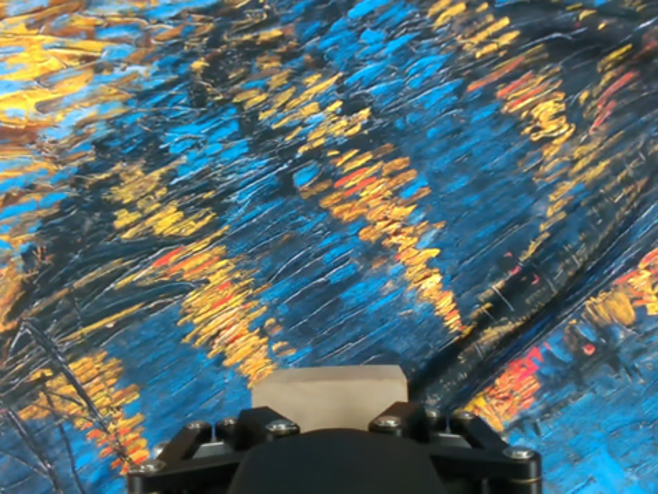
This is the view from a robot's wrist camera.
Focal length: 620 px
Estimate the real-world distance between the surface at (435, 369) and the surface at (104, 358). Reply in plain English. My estimate is 0.244 m.
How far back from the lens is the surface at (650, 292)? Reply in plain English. Looks like 0.475 m.
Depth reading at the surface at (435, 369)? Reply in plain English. Looks like 0.462 m.
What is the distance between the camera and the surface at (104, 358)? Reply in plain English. The depth is 0.457 m.
